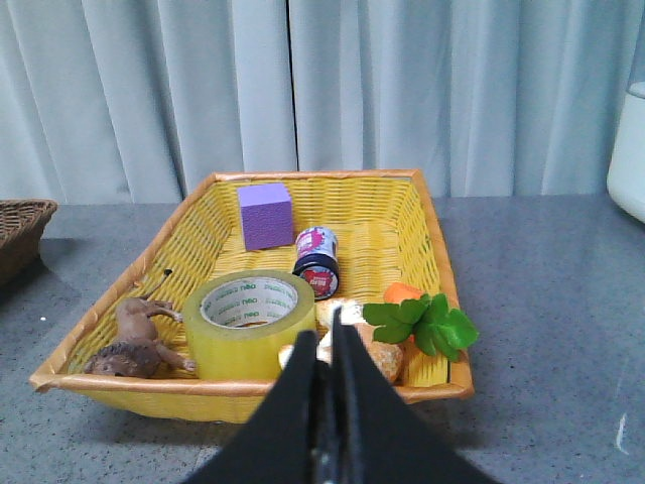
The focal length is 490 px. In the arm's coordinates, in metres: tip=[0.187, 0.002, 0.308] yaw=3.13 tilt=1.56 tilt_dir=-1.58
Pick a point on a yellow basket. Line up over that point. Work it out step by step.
Yellow basket: pixel (434, 252)
Going straight down, the gripper lands: below the image
Gap right in the image ≈ 0.092 m
Gap up in the image ≈ 0.321 m
Image right, in the arm's axes = (cos(yaw), sin(yaw)) = (cos(3.13), sin(3.13)) = (-1.000, 0.012)
Image up, in the arm's axes = (-sin(yaw), cos(yaw)) = (-0.012, -1.000)
Move = gap right × image right + gap up × image up = 0.092 × (-1.000, 0.012) + 0.321 × (-0.012, -1.000) = (-0.096, -0.320) m
New position = tip + move = (0.187, 0.002) + (-0.096, -0.320) = (0.091, -0.318) m
Distance to move = √((-0.096)² + (-0.320)²) = 0.334 m
Lined up before the move (within 0.02 m)? 0.334 ≥ 0.02, so no
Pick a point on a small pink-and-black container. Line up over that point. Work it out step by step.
Small pink-and-black container: pixel (318, 262)
Going straight down, the gripper lands: below the image
Gap right in the image ≈ -0.015 m
Gap up in the image ≈ 0.348 m
Image right, in the arm's axes = (cos(yaw), sin(yaw)) = (cos(3.13), sin(3.13)) = (-1.000, 0.012)
Image up, in the arm's axes = (-sin(yaw), cos(yaw)) = (-0.012, -1.000)
Move = gap right × image right + gap up × image up = -0.015 × (-1.000, 0.012) + 0.348 × (-0.012, -1.000) = (0.011, -0.348) m
New position = tip + move = (0.187, 0.002) + (0.011, -0.348) = (0.198, -0.346) m
Distance to move = √(0.011² + (-0.348)²) = 0.348 m
Lined up before the move (within 0.02 m)? 0.348 ≥ 0.02, so no
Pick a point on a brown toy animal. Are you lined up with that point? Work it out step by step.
Brown toy animal: pixel (130, 343)
Going straight down, the gripper lands: below the image
Gap right in the image ≈ -0.158 m
Gap up in the image ≈ 0.223 m
Image right, in the arm's axes = (cos(yaw), sin(yaw)) = (cos(3.13), sin(3.13)) = (-1.000, 0.012)
Image up, in the arm's axes = (-sin(yaw), cos(yaw)) = (-0.012, -1.000)
Move = gap right × image right + gap up × image up = -0.158 × (-1.000, 0.012) + 0.223 × (-0.012, -1.000) = (0.155, -0.225) m
New position = tip + move = (0.187, 0.002) + (0.155, -0.225) = (0.342, -0.223) m
Distance to move = √(0.155² + (-0.225)²) = 0.273 m
Lined up (within 0.02 m)? 0.273 ≥ 0.02, so no
